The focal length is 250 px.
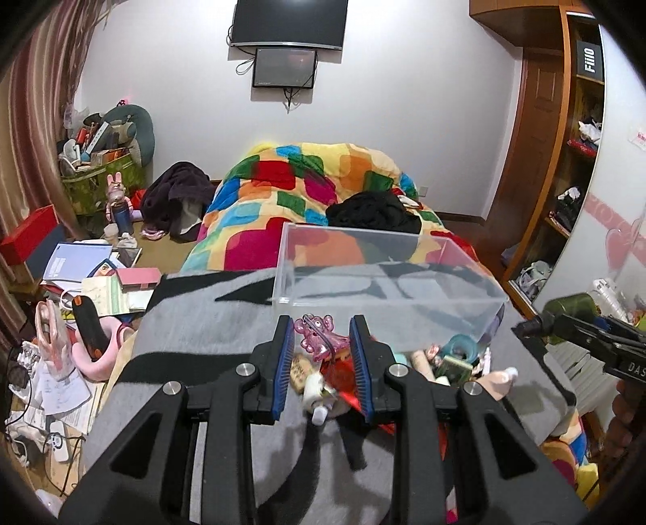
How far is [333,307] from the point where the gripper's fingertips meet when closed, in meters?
0.082

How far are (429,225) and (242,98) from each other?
1.434 metres

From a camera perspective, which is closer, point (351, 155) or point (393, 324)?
point (393, 324)

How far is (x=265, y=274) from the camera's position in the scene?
1.130 ft

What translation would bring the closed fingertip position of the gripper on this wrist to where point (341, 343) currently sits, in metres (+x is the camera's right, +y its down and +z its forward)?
(0.010, 0.009, -0.005)

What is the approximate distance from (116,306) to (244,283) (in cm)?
48.2

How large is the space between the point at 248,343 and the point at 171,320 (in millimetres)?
99

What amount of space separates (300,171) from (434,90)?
150.1 cm

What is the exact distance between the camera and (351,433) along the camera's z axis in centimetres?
16.3

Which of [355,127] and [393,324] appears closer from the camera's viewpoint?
[393,324]

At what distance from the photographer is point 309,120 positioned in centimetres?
152.8

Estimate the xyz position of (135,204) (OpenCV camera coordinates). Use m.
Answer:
(-0.895, -0.265, 0.906)

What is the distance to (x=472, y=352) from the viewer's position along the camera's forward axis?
0.222 metres

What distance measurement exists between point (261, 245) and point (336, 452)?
43.2cm

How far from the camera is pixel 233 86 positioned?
1.276 m

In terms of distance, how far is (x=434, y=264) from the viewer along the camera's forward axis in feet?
1.250

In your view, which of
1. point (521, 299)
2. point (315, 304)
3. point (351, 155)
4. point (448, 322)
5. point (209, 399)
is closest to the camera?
point (209, 399)

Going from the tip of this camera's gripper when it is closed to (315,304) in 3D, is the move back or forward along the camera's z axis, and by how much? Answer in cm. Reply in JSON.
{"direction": "forward", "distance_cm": 8.0}

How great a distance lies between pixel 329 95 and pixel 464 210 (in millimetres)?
1719

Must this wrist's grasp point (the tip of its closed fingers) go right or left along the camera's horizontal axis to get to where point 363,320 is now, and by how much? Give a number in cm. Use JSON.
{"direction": "right", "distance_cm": 1.9}

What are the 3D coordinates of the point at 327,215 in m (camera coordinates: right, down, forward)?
(0.012, -0.155, 0.836)

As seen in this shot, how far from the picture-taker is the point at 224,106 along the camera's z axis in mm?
1351

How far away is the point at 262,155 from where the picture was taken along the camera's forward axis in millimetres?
859

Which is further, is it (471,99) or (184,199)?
(471,99)

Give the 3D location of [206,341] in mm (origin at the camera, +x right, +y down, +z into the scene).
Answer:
(-121, 83, 225)

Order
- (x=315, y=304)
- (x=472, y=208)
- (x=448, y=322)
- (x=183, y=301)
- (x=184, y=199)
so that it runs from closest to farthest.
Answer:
(x=315, y=304) → (x=448, y=322) → (x=183, y=301) → (x=184, y=199) → (x=472, y=208)

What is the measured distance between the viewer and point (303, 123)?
60.49 inches
